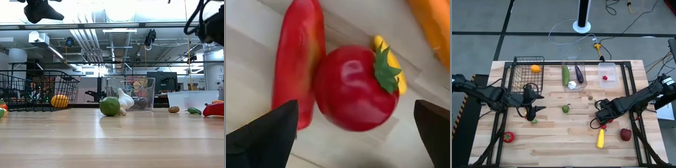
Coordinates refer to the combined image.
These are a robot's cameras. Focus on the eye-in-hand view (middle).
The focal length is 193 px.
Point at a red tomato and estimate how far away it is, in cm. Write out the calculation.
Location: (355, 88)
Edge pixels: (328, 54), (375, 127)
Size in pixels = √((375 - 328)² + (127 - 54)²) = 87 px
Real size ≈ 6.4 cm
Distance = focal length · real size / size in pixels = 193 · 6.4 / 87 = 14.2 cm
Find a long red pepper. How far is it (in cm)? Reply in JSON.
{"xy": [297, 55], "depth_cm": 15.1}
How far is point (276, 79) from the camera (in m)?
0.15
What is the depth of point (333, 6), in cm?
17.0
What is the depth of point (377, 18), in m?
0.18
